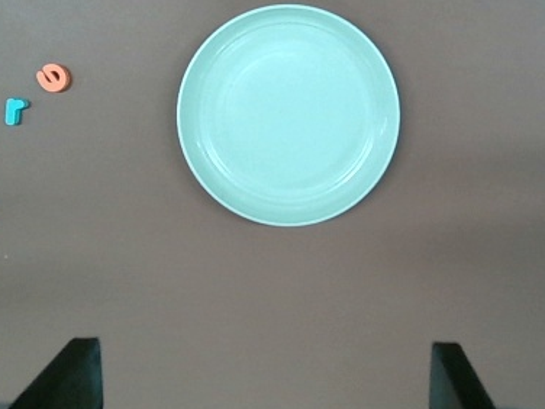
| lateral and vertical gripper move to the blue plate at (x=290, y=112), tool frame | left: 0.002 m, up: 0.053 m |
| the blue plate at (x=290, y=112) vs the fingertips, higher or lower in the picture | higher |
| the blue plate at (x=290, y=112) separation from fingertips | 0.370 m |
